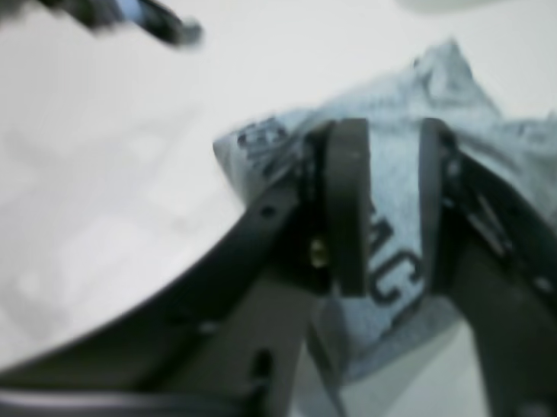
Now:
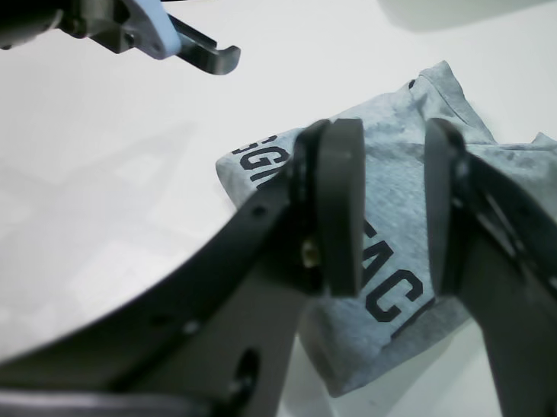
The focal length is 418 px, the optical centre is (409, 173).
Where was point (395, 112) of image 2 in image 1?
[399, 88]
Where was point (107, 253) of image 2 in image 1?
[101, 230]
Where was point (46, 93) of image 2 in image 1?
[48, 73]
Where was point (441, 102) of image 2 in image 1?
[447, 78]
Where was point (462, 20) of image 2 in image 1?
[473, 2]
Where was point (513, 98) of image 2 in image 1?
[524, 79]
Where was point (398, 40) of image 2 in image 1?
[406, 21]
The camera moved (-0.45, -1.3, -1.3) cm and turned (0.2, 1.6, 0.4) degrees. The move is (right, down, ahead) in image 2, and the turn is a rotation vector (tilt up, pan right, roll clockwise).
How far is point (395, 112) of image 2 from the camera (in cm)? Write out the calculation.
Same point in image 1: (399, 88)
Lens distortion: small
With the camera's turn undone = (399, 88) rotated by (-0.2, -1.6, -0.4) degrees = (387, 90)
Disparity in y = 90 − 112 = -22 px
Pixels from centre = 90 − 173 = -83 px
Depth = (focal length × move down − pixels from centre × move ahead) ÷ disparity = (418 × (-1.3) − (-83) × (-1.3)) ÷ (-22) = (-543.4 − 107.9) ÷ (-22) = -651.3 ÷ (-22) = 29.6 cm
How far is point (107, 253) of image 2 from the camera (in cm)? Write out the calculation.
Same point in image 1: (101, 230)
Lens distortion: small
With the camera's turn undone = (101, 230) rotated by (-0.2, -1.6, -0.4) degrees = (83, 235)
Disparity in x = 83 − 107 = -24 px
Pixels from centre = 83 − 409 = -326 px
Depth = (focal length × move right − pixels from centre × move ahead) ÷ disparity = (418 × (-0.45) − (-326) × (-1.3)) ÷ (-24) = (-188.1 − 423.8) ÷ (-24) = -611.9 ÷ (-24) = 25.5 cm
